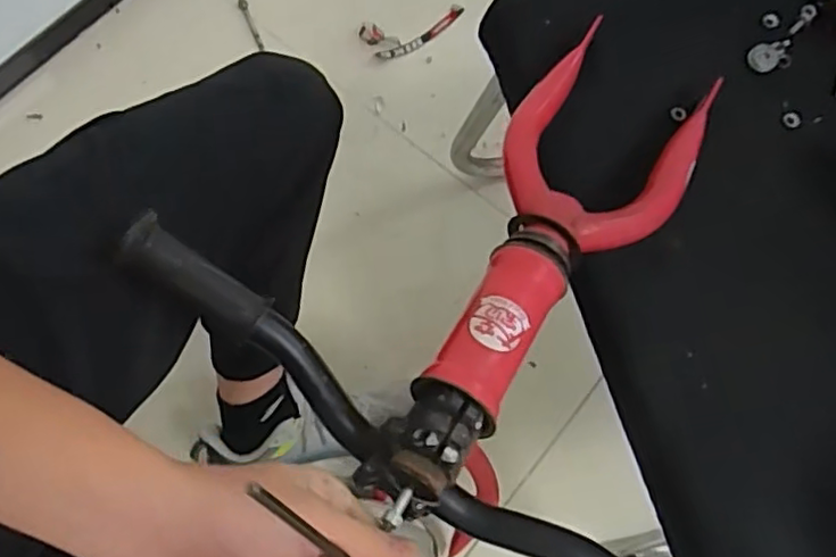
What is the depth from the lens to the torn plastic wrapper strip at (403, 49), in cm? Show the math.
Opposite edges: (358, 35), (464, 11)
Actual size across the line of sight ≈ 17.2 cm
Size in pixels = √((464 - 358)² + (35 - 11)²) = 109 px
Focal length ≈ 700 px
Distance = focal length × actual size / size in pixels = 700 × 17.2 / 109 = 110.5 cm
